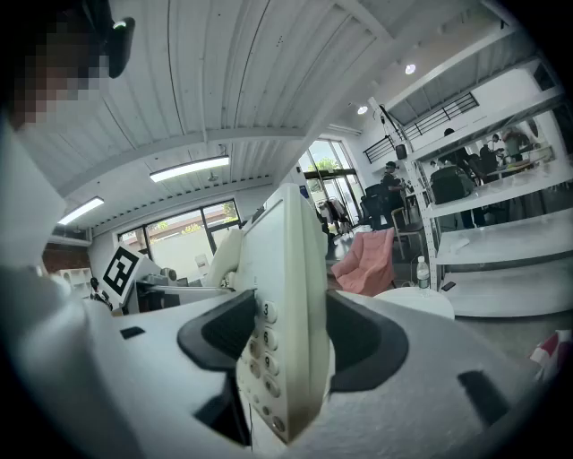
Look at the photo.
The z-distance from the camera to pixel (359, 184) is 620 cm.
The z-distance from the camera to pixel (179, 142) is 131 cm.
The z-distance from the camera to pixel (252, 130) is 176 cm.
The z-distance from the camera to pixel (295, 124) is 201 cm.
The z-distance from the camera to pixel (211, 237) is 325 cm.
